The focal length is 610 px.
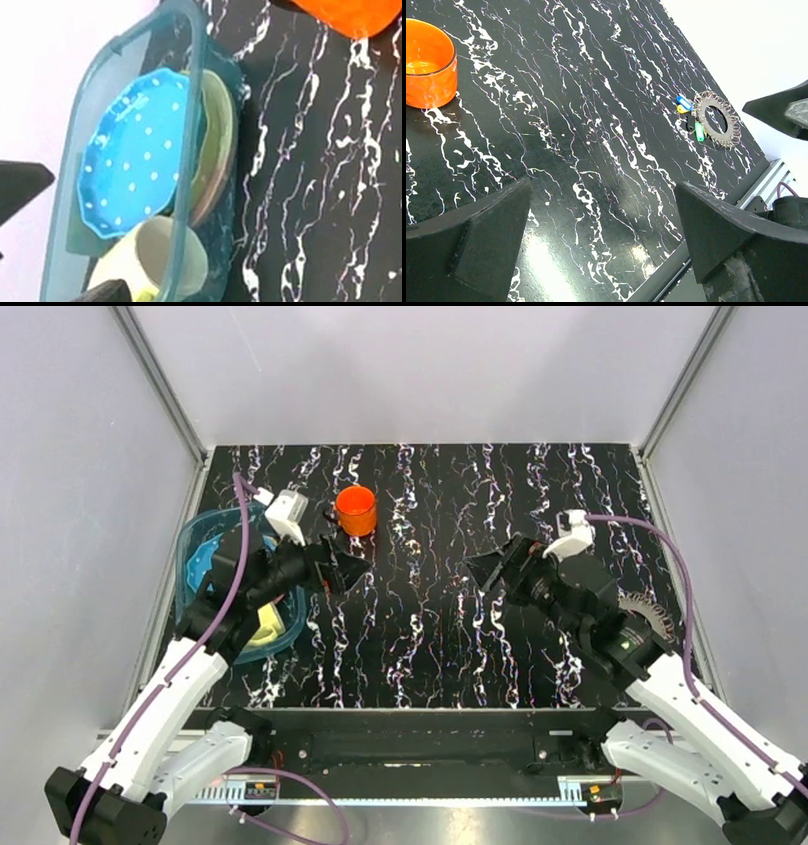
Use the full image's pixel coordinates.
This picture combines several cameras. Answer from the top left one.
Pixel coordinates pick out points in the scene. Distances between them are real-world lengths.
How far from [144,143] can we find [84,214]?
104mm

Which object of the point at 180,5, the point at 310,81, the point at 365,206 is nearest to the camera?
the point at 365,206

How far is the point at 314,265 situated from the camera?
1.622 feet

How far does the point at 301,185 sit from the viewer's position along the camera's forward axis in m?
0.539

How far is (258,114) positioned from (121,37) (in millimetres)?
204

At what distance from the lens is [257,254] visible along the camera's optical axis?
1.825 ft

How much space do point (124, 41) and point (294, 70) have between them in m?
0.228

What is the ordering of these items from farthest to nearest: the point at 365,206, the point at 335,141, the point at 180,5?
the point at 180,5 > the point at 335,141 > the point at 365,206

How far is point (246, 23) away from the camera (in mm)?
697

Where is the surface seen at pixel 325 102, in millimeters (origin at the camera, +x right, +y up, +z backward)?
(113, 44, -550)

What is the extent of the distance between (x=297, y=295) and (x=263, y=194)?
11.3 centimetres

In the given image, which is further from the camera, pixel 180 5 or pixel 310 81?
pixel 180 5

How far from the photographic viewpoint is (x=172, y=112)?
0.684 meters

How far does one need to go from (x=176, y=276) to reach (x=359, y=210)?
0.529 feet

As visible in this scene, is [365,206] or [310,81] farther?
[310,81]

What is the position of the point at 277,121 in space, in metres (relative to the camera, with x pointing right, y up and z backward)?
(0.075, 0.029, -0.597)

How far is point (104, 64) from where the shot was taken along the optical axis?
776 mm

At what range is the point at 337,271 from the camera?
0.472 metres

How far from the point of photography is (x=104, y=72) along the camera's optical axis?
0.782 meters

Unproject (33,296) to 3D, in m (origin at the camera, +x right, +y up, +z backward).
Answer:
(-0.217, -0.192, -0.828)

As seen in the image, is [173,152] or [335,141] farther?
[173,152]

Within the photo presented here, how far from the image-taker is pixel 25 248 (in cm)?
82.5

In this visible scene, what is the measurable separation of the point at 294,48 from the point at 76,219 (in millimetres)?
315
